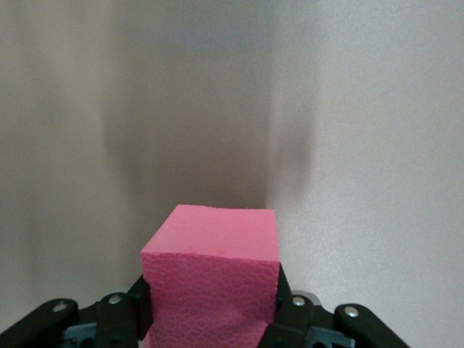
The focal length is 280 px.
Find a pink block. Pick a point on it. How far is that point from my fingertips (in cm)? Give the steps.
Where the fingertips would meet: pixel (216, 283), depth ≈ 16.4 cm
Pink block: pixel (210, 261), depth ≈ 11.8 cm
Forward = object depth - fingertip depth = 11.8 - 16.4 = -4.6 cm
Right of the fingertips ≈ 0.0 cm
Down from the fingertips ≈ -2.7 cm
Total distance = √(forward² + right² + down²) = √((-4.6)² + 0.0² + (-2.7)²) = 5.3 cm
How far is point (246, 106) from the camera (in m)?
0.190
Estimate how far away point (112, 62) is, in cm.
19.9
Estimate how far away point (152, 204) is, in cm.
21.5
